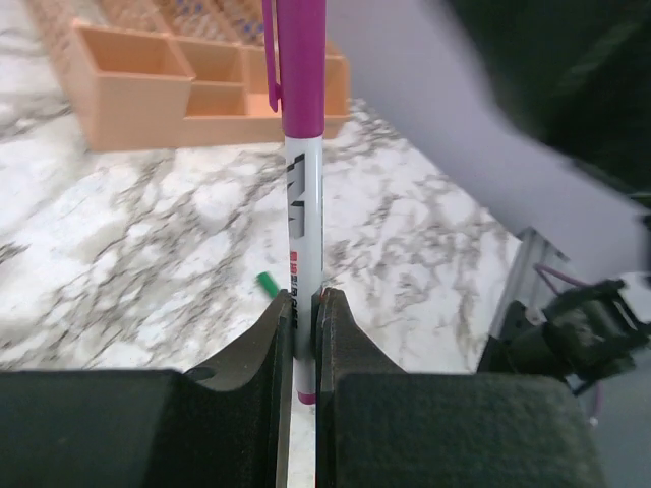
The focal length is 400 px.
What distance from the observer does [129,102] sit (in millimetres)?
350

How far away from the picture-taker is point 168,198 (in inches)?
15.19

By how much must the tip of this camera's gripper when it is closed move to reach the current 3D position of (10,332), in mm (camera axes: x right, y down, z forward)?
(-206, 38, 115)

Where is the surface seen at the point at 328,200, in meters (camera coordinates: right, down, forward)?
(-0.002, -0.060, 0.495)

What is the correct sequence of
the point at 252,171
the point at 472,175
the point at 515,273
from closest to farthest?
the point at 252,171 → the point at 515,273 → the point at 472,175

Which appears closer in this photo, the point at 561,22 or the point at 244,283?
the point at 561,22

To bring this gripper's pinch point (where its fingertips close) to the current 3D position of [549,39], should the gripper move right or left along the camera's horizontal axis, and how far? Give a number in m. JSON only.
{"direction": "right", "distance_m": 0.065}

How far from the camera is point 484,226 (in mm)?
644

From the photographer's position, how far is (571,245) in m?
0.664

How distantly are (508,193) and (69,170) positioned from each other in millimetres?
623

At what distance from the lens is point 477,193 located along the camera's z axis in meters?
0.697

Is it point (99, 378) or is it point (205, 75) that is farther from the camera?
point (205, 75)

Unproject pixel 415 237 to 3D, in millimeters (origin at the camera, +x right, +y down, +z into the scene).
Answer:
(116, -16, 539)

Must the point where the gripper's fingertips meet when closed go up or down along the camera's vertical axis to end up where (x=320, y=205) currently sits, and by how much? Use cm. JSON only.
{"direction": "up", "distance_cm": 3.1}

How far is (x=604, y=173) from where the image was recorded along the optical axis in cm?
12.2

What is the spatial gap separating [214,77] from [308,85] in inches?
15.95

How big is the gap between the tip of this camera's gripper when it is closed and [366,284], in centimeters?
30.1

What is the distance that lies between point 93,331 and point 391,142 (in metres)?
0.515

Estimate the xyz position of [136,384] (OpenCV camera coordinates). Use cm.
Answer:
(-1.7, 1.2, 3.4)

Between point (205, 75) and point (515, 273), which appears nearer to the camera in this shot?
point (205, 75)

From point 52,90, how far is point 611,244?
0.782 meters

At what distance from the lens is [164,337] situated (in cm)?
31.0

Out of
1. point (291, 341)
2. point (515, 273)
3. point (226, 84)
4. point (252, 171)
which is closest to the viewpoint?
point (291, 341)

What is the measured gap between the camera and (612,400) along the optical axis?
532 millimetres

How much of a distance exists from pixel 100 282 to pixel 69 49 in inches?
8.31

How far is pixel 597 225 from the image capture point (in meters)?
0.628
